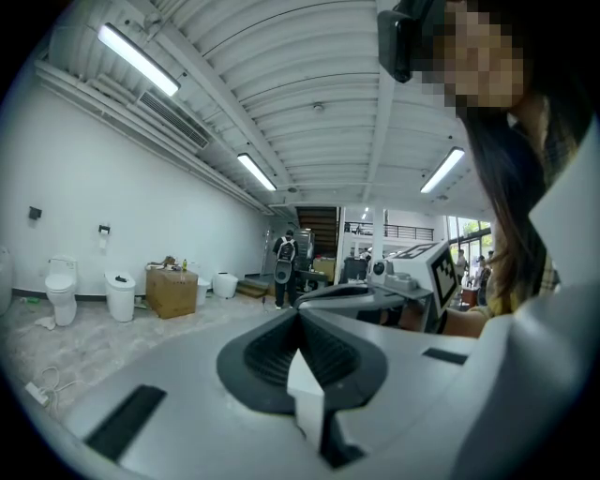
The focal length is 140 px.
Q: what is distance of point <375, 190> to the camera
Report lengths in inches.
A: 116.1 inches
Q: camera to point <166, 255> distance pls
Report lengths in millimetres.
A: 1959 millimetres
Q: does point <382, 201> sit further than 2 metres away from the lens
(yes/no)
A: Yes
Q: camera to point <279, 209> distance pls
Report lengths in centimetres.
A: 446.7 centimetres
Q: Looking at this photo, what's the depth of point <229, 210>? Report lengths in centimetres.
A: 336.2 centimetres
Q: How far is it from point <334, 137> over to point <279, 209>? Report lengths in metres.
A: 2.992 metres
